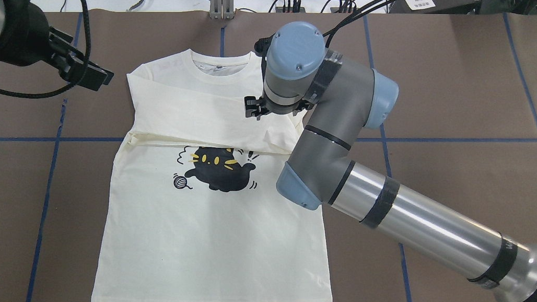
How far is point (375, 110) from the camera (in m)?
0.510
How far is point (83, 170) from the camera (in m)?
0.864
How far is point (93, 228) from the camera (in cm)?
81.9
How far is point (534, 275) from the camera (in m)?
0.459
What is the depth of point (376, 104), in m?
0.507
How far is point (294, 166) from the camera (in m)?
0.538
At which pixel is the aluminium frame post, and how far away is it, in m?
(221, 7), 0.991 m
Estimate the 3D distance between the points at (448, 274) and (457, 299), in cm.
5.4
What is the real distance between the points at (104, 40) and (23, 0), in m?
0.675
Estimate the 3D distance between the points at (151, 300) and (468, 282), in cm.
67.9
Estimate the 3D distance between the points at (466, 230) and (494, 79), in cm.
71.2
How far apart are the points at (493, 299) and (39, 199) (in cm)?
101.7
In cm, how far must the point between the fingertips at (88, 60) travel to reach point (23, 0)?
17.5
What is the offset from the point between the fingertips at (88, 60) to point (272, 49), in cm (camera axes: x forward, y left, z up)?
-4.0, -26.9, 0.1
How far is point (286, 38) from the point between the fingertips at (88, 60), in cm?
29.2
